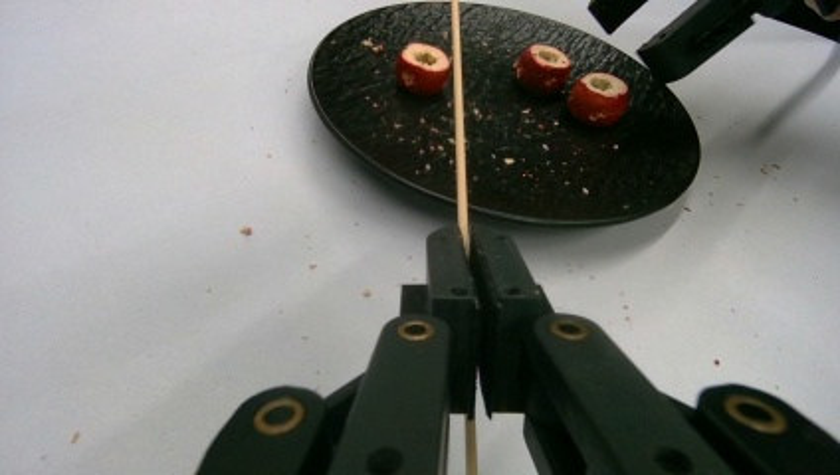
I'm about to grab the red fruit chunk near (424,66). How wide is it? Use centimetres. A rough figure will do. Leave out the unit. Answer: 3
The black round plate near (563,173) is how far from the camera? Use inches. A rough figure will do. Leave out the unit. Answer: 8
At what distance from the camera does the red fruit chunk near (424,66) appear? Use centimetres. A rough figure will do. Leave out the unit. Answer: 22
